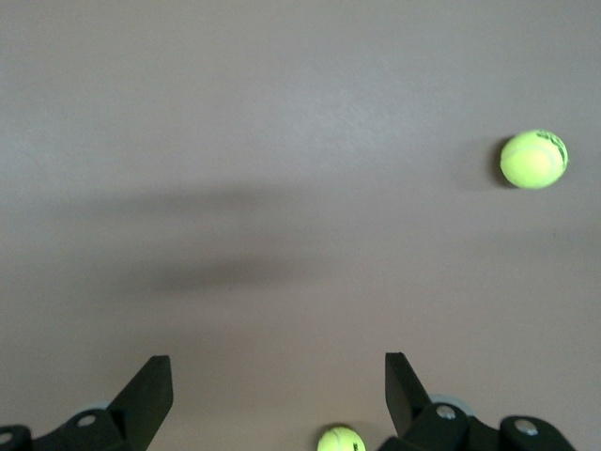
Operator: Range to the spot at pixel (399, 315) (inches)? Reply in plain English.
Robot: Relative to the camera, the spot at pixel (399, 315) sits at a depth of 19.4in.
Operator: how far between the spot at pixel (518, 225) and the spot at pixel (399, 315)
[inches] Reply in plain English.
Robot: The distance from the spot at pixel (518, 225) to the spot at pixel (399, 315) is 7.7in.
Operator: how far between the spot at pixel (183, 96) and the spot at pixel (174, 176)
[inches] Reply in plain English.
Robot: The distance of the spot at pixel (183, 96) from the spot at pixel (174, 176) is about 3.8in.
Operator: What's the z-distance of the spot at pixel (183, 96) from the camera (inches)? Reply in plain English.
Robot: From the look of it, the spot at pixel (183, 96) is 16.9in from the camera.
